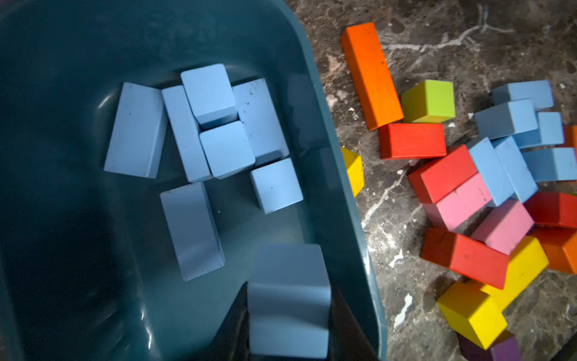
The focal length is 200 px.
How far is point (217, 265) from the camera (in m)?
0.143
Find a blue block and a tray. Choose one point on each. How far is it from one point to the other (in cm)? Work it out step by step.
Blue block: pixel (288, 282), depth ≈ 7.3 cm
Tray: pixel (312, 94), depth ≈ 11.9 cm
Gap across the image ≈ 8.2 cm
Depth gap = 11.9 - 7.3 = 4.6 cm
Distance = sqrt(gap across the image^2 + depth gap^2) = sqrt(8.2^2 + 4.6^2) = 9.4 cm
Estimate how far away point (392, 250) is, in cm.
19.0
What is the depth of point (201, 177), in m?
0.133
